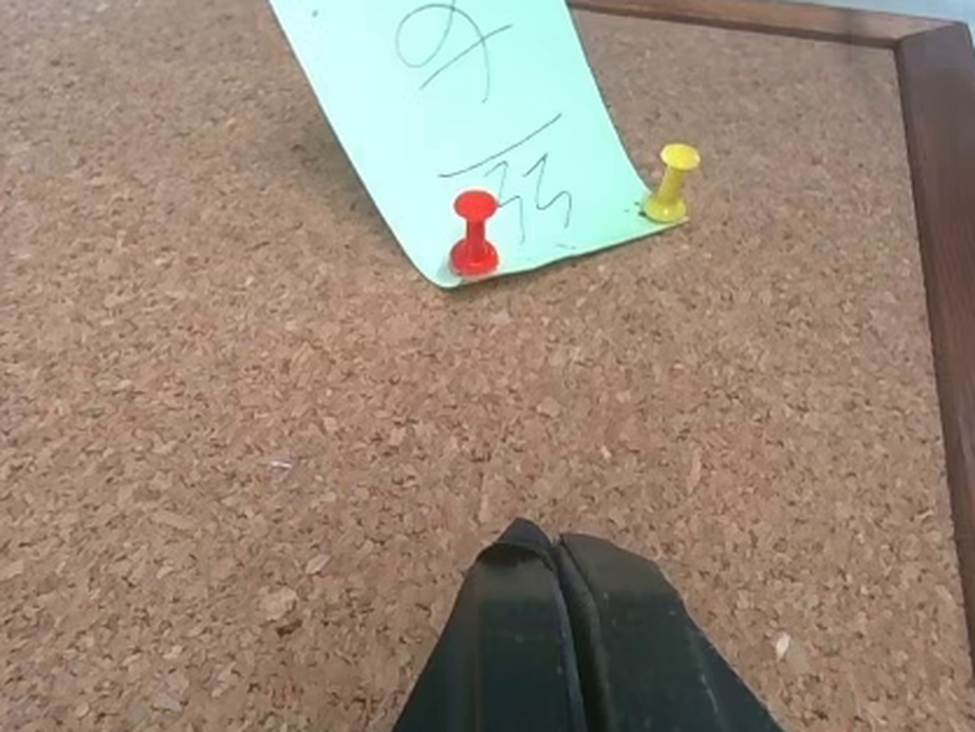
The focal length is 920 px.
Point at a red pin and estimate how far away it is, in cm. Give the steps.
Location: (474, 231)
Endpoints: (474, 189), (474, 278)
Size in the image = 278 − 189 = 89 px
Actual size ≈ 1.4 cm
Distance = focal length × actual size / size in the image = 920 × 1.4 / 89 = 14.5 cm
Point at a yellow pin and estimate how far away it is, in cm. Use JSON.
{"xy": [672, 173], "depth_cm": 16.2}
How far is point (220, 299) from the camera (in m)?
0.149
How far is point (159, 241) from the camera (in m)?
0.160
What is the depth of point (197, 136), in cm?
18.8
